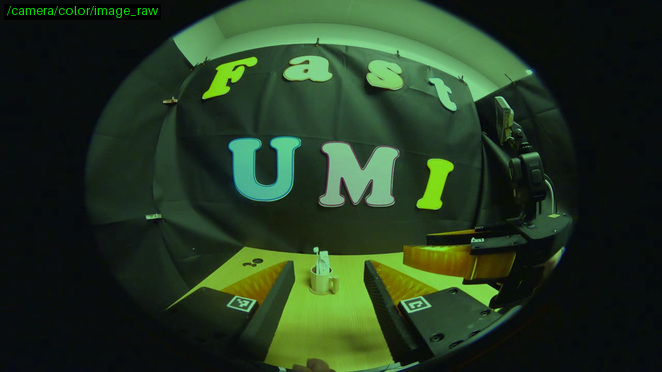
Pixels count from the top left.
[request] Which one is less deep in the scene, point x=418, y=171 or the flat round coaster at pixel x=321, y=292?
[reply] the flat round coaster at pixel x=321, y=292
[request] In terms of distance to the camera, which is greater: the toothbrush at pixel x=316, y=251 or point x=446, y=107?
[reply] point x=446, y=107
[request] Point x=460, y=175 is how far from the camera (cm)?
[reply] roughly 74.5 cm
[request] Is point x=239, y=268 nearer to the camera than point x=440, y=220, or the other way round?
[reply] point x=239, y=268
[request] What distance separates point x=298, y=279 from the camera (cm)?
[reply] roughly 58.5 cm
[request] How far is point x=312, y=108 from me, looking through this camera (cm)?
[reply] roughly 64.8 cm
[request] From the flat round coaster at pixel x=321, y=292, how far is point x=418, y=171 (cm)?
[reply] roughly 74.8 cm
